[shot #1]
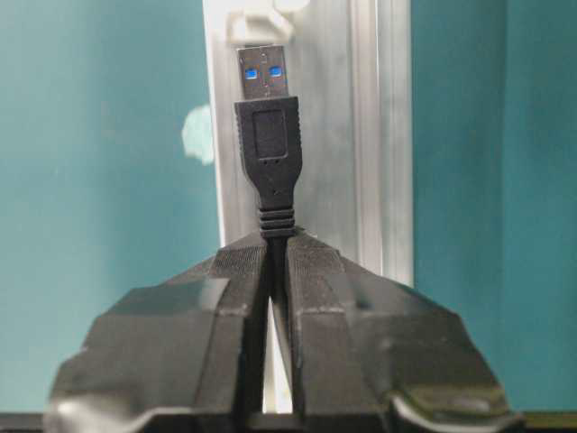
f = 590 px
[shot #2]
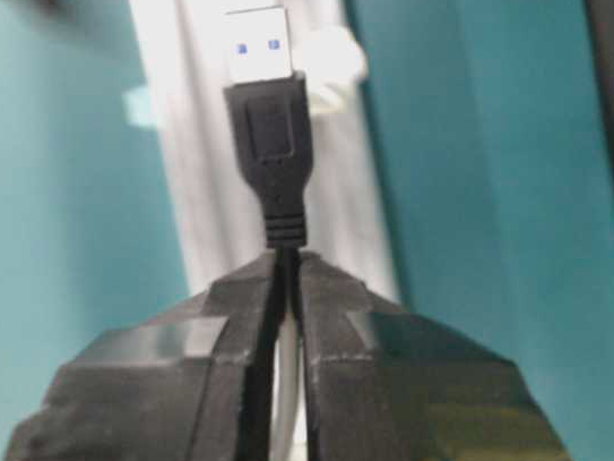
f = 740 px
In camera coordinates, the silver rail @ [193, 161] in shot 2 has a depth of 0.218 meters.
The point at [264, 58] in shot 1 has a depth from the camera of 0.147 meters.
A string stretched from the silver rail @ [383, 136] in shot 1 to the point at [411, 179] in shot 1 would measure 0.016 meters.
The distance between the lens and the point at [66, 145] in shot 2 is 0.240 meters.
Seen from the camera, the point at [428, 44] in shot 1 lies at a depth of 0.194 meters.
